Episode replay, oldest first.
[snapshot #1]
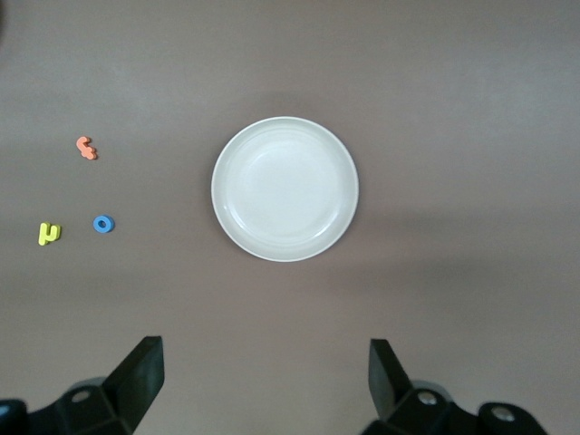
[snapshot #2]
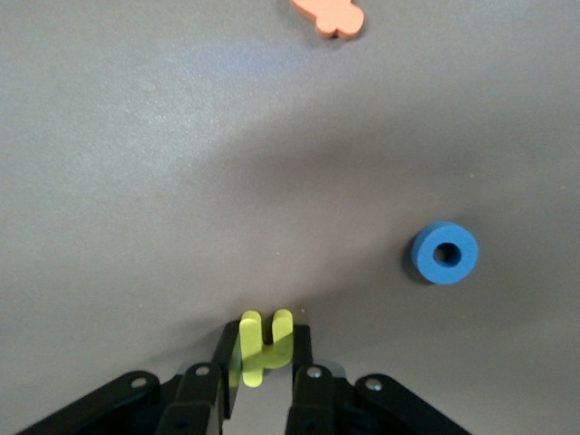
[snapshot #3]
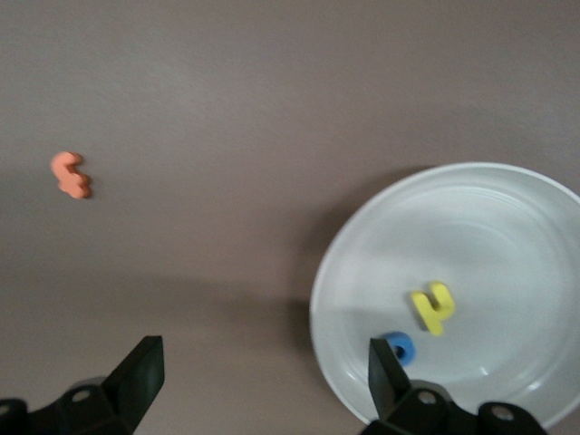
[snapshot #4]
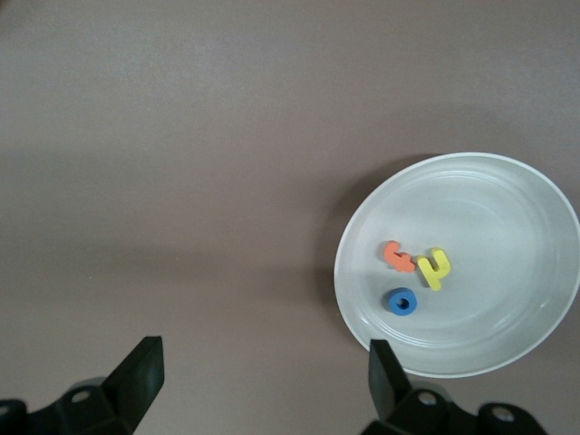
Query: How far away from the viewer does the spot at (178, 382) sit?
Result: 14.1 inches
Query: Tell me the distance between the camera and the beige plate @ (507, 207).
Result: 11.3 inches
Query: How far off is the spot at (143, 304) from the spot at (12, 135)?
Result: 7.4 inches
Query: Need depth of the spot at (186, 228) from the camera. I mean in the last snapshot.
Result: 12.4 inches
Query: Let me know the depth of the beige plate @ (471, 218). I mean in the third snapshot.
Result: 9.2 inches
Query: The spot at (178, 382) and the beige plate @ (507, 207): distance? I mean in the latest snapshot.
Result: 13.8 inches
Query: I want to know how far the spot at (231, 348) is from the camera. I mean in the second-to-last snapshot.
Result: 10.4 inches
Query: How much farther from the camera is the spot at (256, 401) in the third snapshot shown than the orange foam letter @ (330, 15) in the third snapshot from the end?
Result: 5.8 inches
